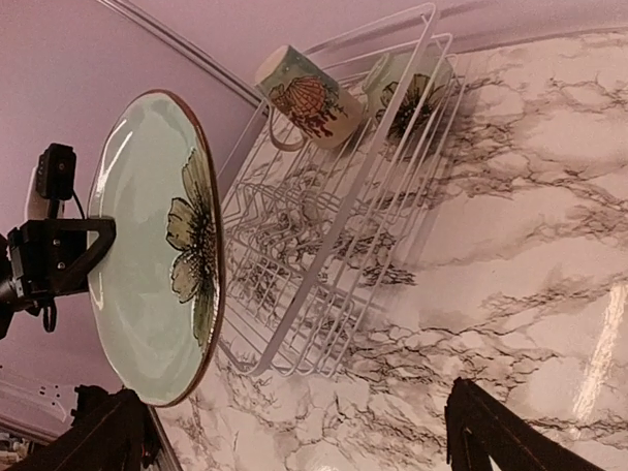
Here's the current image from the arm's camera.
- Look at the cream dark-rimmed plate at column 156, row 286: is the rack at column 314, row 226 to its left or its right in the photo?
- right
- which direction in depth does the cream dark-rimmed plate at column 156, row 286 travel to get to the rack at column 314, row 226: farther from the camera or closer to it?
- farther
